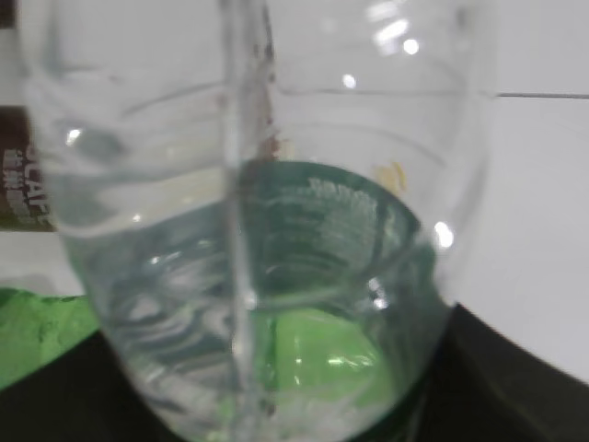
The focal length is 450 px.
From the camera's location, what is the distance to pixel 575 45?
0.975 feet

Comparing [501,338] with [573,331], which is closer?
[501,338]

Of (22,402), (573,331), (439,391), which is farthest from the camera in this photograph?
(573,331)

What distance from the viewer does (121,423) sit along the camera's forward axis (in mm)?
77

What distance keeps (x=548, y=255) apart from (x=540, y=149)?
0.069 m

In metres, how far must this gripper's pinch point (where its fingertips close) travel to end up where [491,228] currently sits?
0.219

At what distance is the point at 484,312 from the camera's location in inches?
11.55

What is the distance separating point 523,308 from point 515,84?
146mm

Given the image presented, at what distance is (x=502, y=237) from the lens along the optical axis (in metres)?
0.296

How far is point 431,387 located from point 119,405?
0.059 meters

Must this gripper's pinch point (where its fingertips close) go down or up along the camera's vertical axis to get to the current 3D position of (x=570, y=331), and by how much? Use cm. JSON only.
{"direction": "down", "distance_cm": 5.4}

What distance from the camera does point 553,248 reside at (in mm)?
292

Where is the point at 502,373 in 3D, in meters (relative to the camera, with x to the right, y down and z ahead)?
(0.032, 0.026, 0.071)

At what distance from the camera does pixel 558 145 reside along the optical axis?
0.296m

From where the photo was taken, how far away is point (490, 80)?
305mm

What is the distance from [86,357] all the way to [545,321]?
0.291m

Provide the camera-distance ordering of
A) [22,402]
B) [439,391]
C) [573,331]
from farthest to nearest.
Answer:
[573,331], [439,391], [22,402]

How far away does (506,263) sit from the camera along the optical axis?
0.295m

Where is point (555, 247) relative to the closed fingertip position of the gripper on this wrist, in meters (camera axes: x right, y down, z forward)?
(0.167, 0.002, 0.171)

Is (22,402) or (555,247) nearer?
(22,402)

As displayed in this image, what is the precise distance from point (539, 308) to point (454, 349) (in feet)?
0.820

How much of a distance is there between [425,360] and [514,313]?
231 millimetres

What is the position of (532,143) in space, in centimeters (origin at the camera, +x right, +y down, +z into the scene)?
(15.4, -4.0, 29.8)

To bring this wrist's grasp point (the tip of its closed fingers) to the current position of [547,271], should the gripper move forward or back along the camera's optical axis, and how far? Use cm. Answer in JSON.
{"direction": "forward", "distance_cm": 17.0}

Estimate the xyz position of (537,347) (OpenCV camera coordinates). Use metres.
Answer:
(0.152, 0.091, 0.288)

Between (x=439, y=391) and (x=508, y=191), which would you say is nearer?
(x=439, y=391)

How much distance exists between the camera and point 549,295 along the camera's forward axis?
290 millimetres
